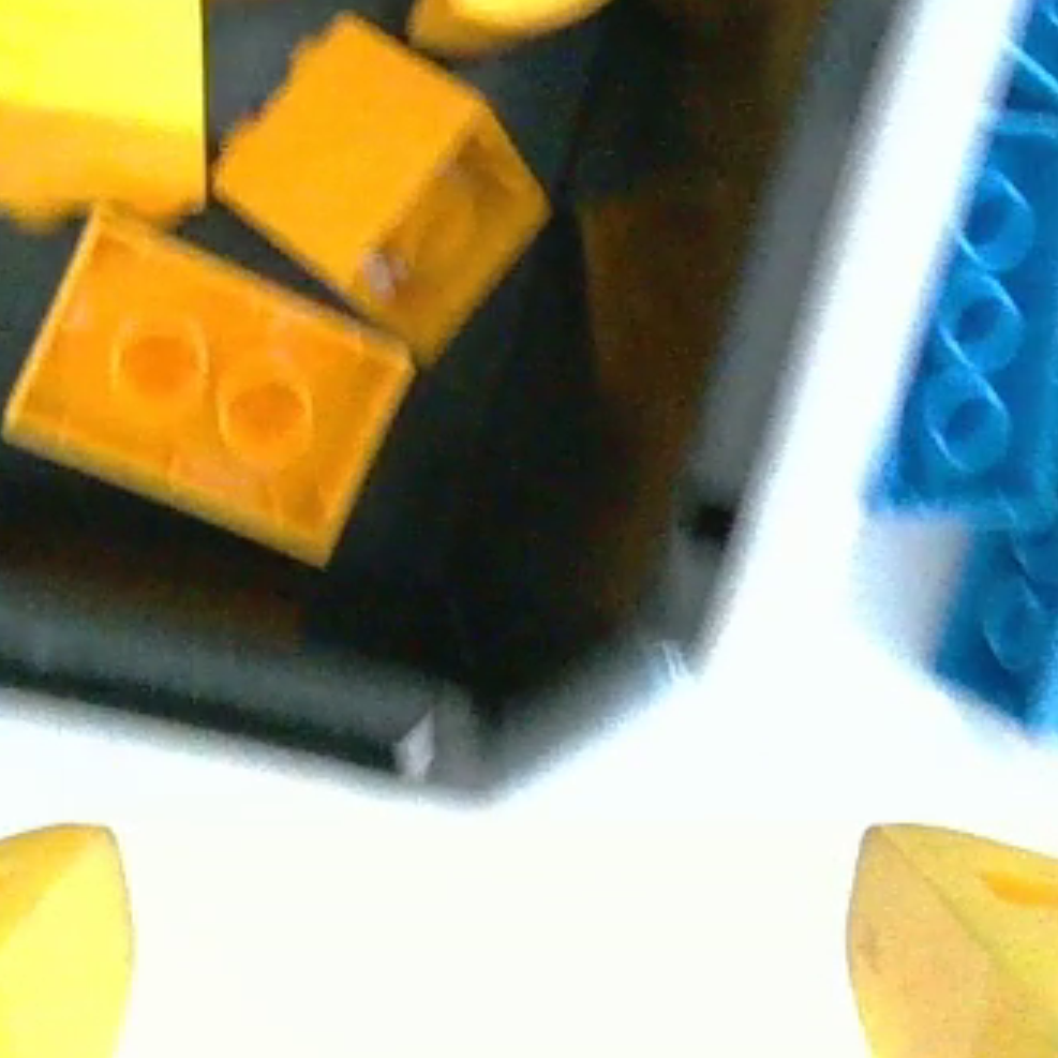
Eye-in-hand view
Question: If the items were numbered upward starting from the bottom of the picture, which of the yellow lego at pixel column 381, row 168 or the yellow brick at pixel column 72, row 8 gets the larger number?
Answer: The yellow brick.

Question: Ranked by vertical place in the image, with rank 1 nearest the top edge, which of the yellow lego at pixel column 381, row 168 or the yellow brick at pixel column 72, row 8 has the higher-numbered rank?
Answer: The yellow lego.

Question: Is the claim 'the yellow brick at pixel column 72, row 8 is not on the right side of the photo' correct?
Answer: Yes.

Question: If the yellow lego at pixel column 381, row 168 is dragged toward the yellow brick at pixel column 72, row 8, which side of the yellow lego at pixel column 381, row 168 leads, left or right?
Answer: Left.

